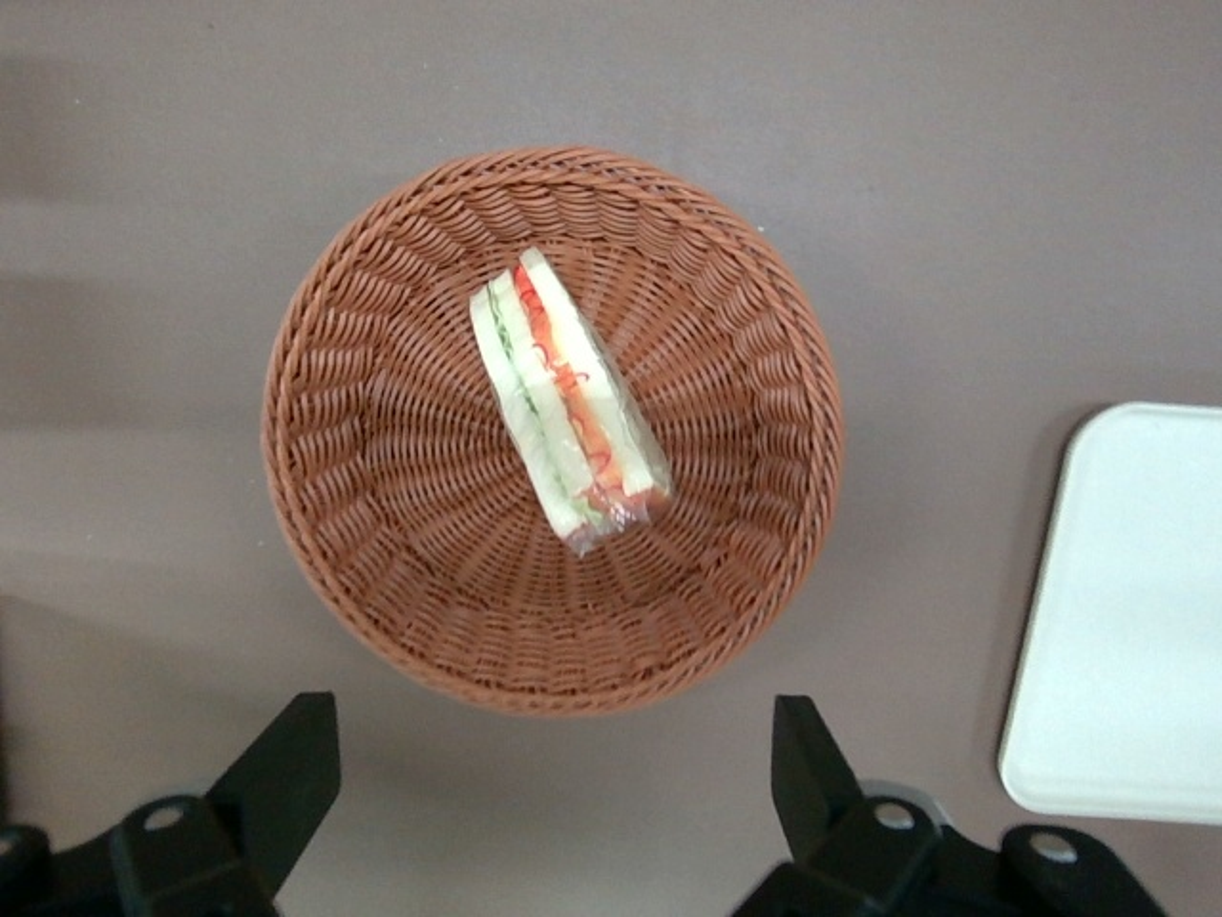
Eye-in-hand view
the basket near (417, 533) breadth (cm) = 28.8
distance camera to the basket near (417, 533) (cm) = 43.0
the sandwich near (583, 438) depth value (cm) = 30.8
